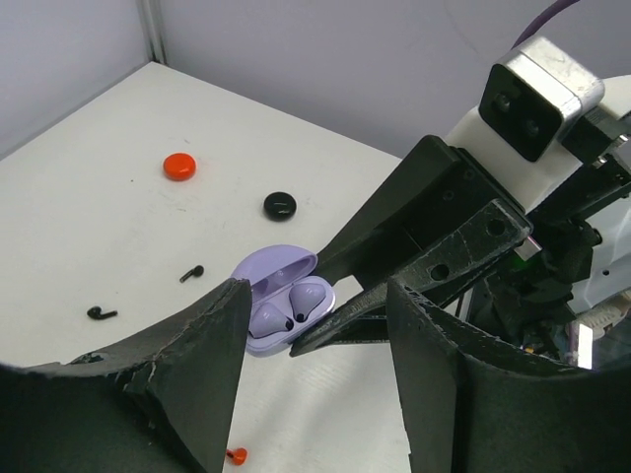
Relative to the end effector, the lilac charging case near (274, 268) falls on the left.
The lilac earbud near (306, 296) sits 2.9 centimetres from the gripper's fingertips.
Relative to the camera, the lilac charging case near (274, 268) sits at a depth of 17.0 centimetres.
